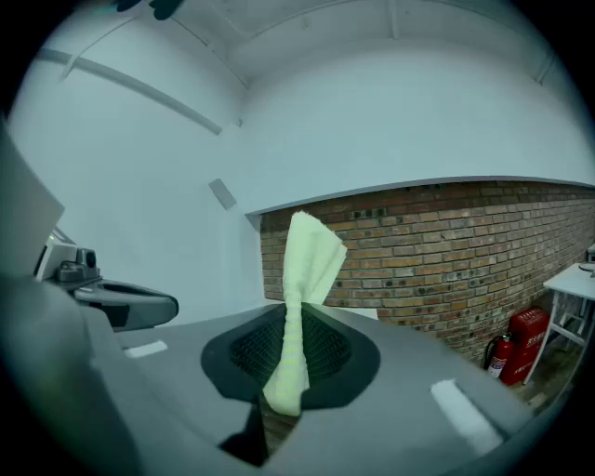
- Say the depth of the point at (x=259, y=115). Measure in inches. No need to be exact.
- 39 in.
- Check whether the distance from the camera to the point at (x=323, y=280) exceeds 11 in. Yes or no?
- No.
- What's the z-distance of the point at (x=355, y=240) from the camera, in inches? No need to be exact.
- 31 in.
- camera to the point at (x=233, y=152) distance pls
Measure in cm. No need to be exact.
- 94 cm.
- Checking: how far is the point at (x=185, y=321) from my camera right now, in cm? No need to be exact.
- 53 cm.
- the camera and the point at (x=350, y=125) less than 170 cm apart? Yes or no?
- Yes.
